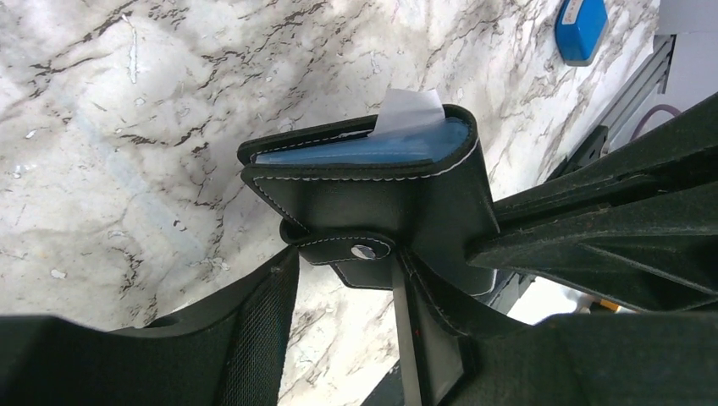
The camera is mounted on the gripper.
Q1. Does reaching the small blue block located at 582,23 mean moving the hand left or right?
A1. Right.

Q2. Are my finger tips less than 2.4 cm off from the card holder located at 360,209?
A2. No.

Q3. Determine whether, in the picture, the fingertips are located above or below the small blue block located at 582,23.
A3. Below.

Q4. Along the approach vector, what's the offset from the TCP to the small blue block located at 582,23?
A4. 21.2 cm.

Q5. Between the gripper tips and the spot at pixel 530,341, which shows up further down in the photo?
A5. The spot at pixel 530,341.

